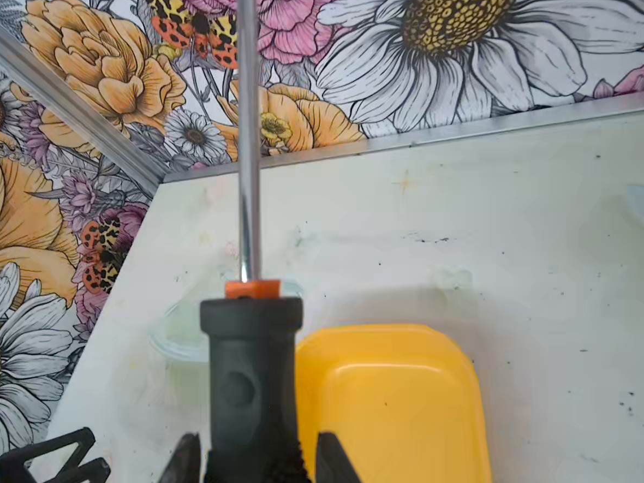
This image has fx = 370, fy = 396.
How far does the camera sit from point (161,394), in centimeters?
About 47.1 cm.

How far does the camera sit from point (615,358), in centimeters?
About 31.6 cm.

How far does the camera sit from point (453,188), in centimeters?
About 43.2 cm.

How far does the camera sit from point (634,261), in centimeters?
About 34.0 cm.

